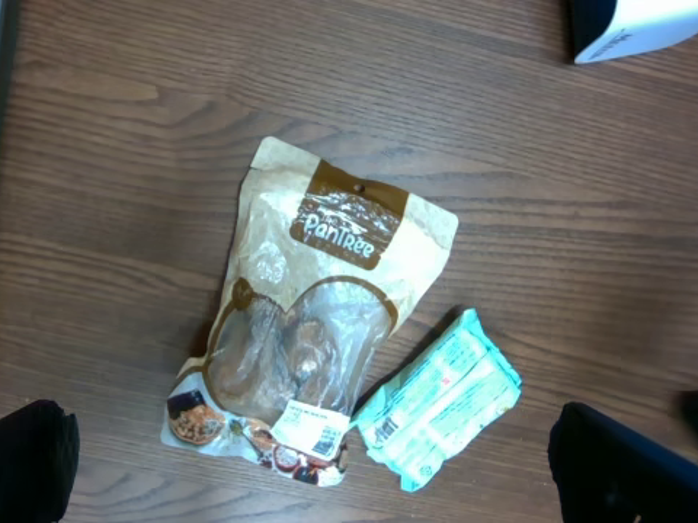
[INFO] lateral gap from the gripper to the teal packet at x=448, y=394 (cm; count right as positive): 11.0
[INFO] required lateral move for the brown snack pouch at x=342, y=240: right
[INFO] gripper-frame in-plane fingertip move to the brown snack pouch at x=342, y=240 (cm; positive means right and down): [3.2, 6.0]
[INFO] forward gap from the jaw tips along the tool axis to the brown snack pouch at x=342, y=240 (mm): 235
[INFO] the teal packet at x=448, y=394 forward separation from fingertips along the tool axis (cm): 19.4
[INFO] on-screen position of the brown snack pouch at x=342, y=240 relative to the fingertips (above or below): above
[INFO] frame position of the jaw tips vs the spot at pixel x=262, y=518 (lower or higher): higher
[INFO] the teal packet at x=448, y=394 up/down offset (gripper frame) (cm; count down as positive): 16.4
